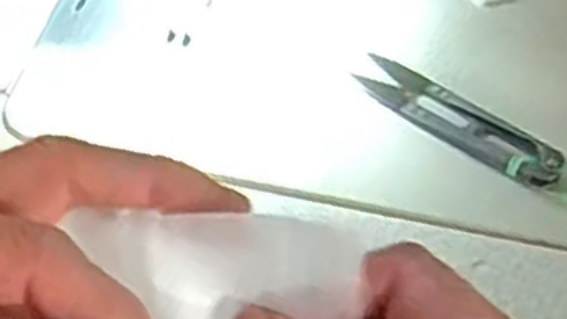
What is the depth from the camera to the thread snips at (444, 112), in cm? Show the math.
Opposite edges: (353, 74), (554, 184)
Actual size across the view ≈ 9.5 cm
Size in the image = √((554 - 353)² + (184 - 74)²) = 229 px
Focal length ≈ 960 px
Depth = focal length × actual size / size in the image = 960 × 9.5 / 229 = 39.8 cm
